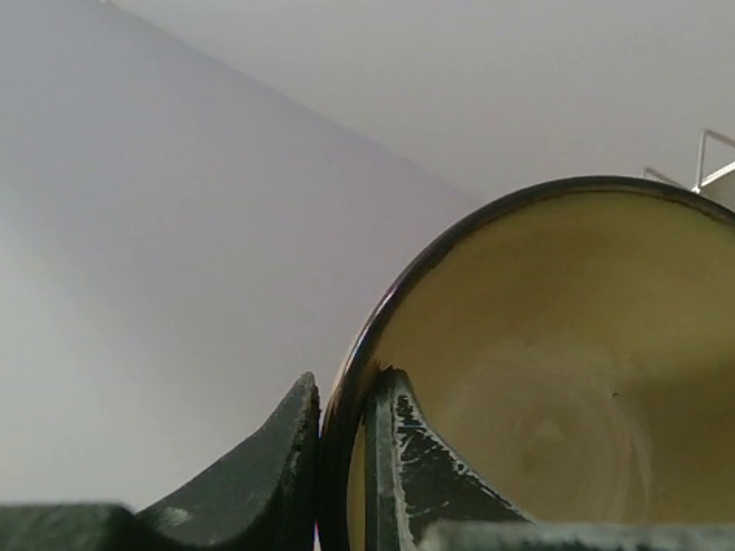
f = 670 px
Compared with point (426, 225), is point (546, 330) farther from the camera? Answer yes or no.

no

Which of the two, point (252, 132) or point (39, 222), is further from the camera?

point (252, 132)

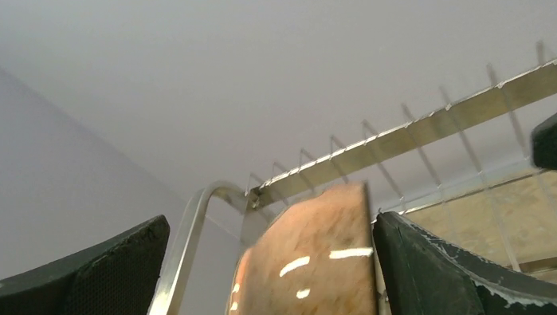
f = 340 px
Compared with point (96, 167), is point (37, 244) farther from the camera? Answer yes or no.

no

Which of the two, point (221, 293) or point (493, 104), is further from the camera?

point (221, 293)

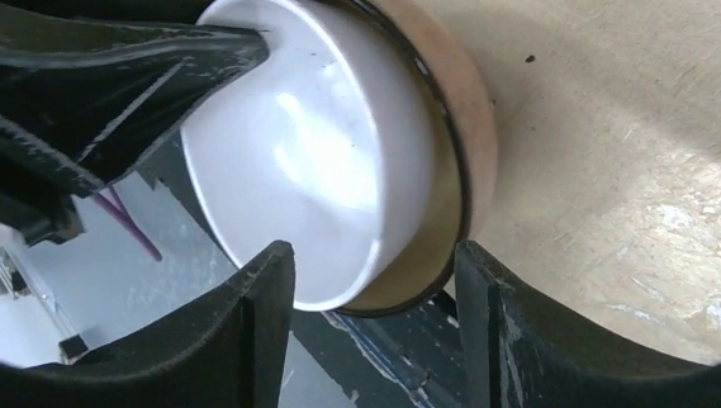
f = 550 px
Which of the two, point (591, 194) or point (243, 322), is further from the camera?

point (591, 194)

